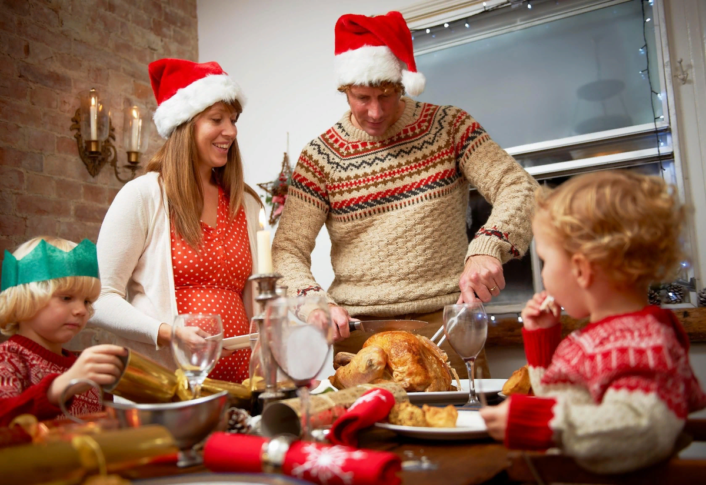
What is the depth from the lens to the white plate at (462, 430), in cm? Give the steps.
Opposite edges: (374, 424), (485, 424)
True size parallel to the image plane ≈ 16.4 cm
Size in the image = 485 - 374 = 111 px
Focal length ≈ 610 px
Depth = focal length × true size / size in the image = 610 × 16.4 / 111 = 90.1 cm
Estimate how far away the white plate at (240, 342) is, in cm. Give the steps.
Opposite edges: (222, 345), (257, 339)
True size parallel to the image plane ≈ 7.7 cm
Size in the image = √((257 - 222)² + (345 - 339)²) = 36 px
Depth = focal length × true size / size in the image = 610 × 7.7 / 36 = 130.5 cm
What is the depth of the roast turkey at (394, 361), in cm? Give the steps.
Opposite edges: (334, 362), (454, 368)
True size parallel to the image plane ≈ 26.0 cm
Size in the image = √((454 - 334)² + (368 - 362)²) = 120 px
Depth = focal length × true size / size in the image = 610 × 26.0 / 120 = 132.2 cm
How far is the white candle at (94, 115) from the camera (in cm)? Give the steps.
Opposite edges: (95, 90), (95, 141)
True size parallel to the image plane ≈ 25.8 cm
Size in the image = 141 - 90 = 51 px
Depth = focal length × true size / size in the image = 610 × 25.8 / 51 = 308.6 cm
